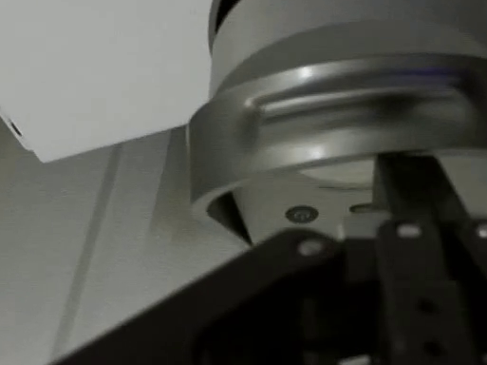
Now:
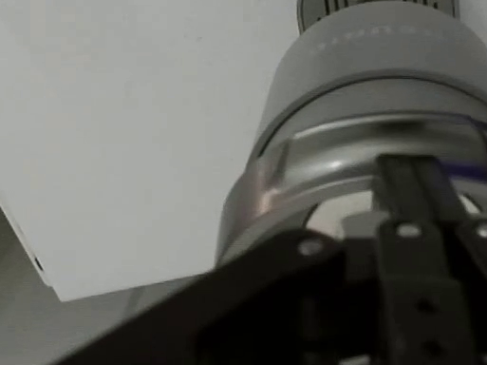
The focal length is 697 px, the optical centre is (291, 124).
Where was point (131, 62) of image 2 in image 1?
out of view
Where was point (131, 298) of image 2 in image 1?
[113, 156]
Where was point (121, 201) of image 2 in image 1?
[92, 61]
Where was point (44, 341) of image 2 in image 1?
[32, 204]
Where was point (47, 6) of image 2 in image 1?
out of view
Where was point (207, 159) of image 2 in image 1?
[173, 13]
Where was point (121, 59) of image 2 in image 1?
out of view
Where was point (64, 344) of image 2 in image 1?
[52, 205]
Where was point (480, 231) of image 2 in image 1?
on the gripper
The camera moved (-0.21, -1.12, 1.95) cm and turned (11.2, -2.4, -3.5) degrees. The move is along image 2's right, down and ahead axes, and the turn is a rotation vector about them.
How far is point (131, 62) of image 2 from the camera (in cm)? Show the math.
In image 1: out of view, so can't triangulate
Estimated depth ≈ 55.2 cm
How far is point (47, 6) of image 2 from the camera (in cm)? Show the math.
In image 1: out of view, so can't triangulate
Estimated depth ≈ 53.7 cm
